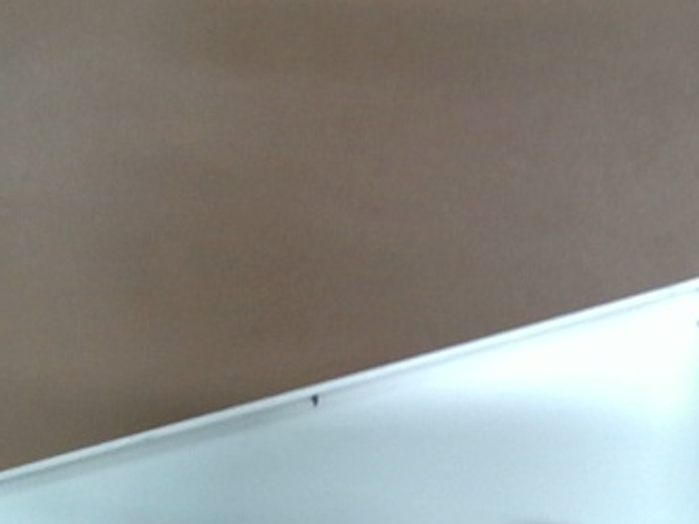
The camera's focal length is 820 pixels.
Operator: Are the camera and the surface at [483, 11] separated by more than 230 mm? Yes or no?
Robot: yes
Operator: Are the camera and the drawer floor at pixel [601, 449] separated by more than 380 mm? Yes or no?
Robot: no
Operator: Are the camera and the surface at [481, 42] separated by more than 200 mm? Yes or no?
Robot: yes
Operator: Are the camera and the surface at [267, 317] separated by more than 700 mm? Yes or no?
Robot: no
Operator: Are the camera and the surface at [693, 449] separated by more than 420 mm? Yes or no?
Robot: no
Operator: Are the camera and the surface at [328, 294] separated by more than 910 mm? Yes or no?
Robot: no
